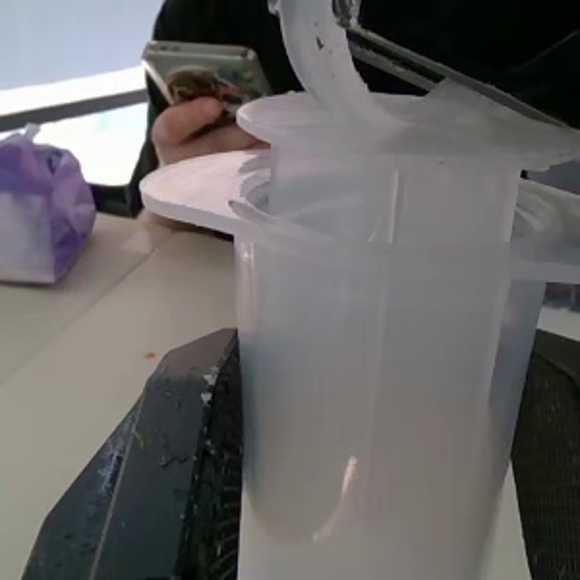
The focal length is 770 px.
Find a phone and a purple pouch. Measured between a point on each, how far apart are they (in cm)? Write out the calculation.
Phone: at (202, 70), depth ≈ 50.8 cm
Purple pouch: at (16, 209), depth ≈ 51.2 cm
Gap in the image plane ≈ 15.6 cm
Depth gap = 51.2 - 50.8 = 0.4 cm
Straight-line distance = sqrt(gap in the image plane^2 + depth gap^2) = sqrt(15.6^2 + 0.4^2) = 15.6 cm
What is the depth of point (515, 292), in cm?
8.5
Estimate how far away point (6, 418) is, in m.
0.389
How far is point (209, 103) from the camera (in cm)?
52.6
